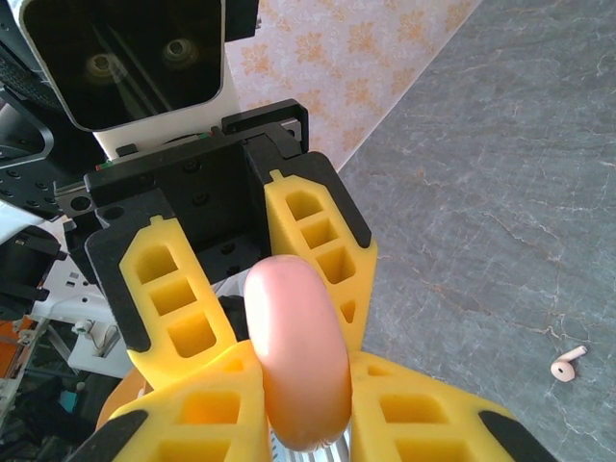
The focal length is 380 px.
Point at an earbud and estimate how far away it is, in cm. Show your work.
Location: (561, 370)
Endpoints: (556, 378), (586, 348)
Apparent size = √((586 - 556)² + (378 - 348)²) = 42 px
True size ≈ 3.4 cm
Distance = focal length · true size / apparent size = 380 · 3.4 / 42 = 30.8 cm
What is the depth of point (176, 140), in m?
0.140
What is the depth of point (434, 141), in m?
0.542
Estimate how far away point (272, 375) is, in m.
0.079
